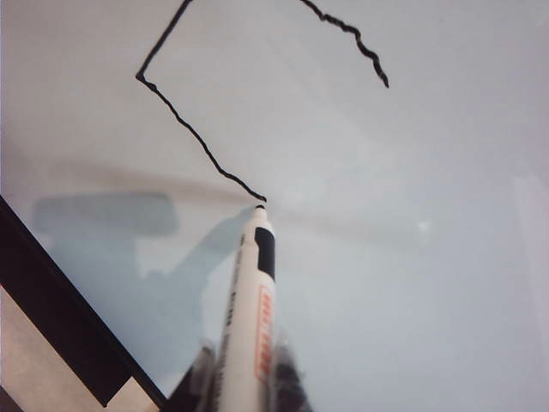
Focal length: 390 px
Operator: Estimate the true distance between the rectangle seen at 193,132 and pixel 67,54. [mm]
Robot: 85 millimetres
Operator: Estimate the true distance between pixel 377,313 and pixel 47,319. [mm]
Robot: 232 millimetres
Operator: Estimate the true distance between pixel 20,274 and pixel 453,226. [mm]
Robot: 286 millimetres
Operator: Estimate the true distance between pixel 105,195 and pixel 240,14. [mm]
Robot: 139 millimetres
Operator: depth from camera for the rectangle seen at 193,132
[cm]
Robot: 18.8 centimetres
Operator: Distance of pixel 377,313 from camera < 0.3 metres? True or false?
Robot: true
